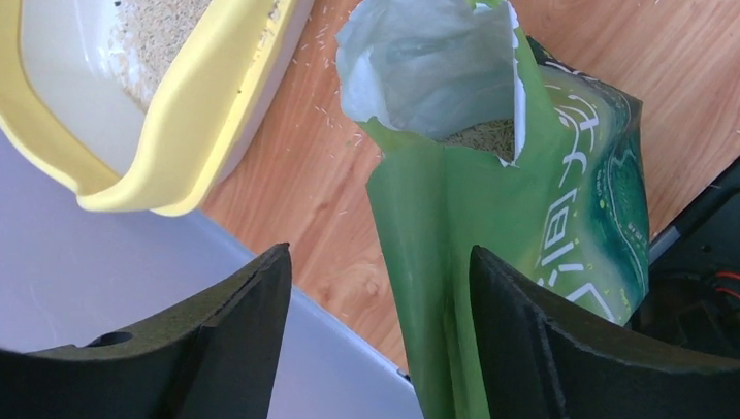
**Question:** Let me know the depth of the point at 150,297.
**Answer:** Its depth is about 20 inches.

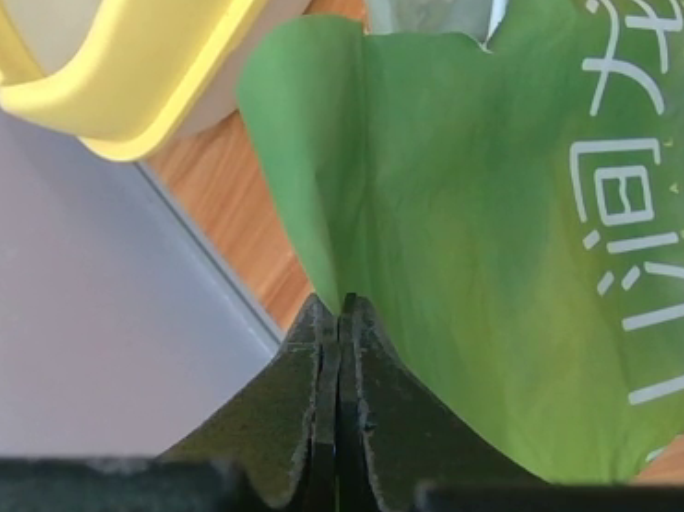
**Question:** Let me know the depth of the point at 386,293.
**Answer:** Its depth is about 6 inches.

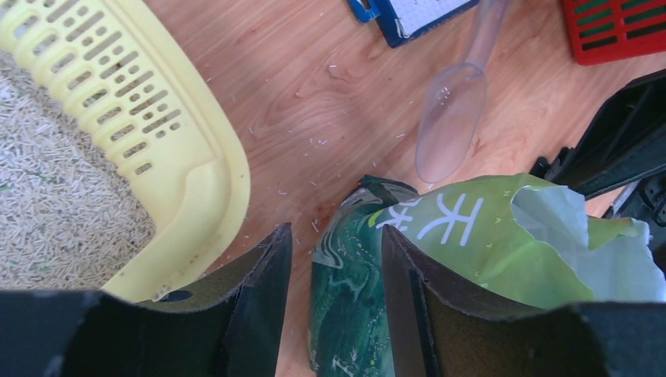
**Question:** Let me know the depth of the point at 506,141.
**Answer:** Its depth is about 16 inches.

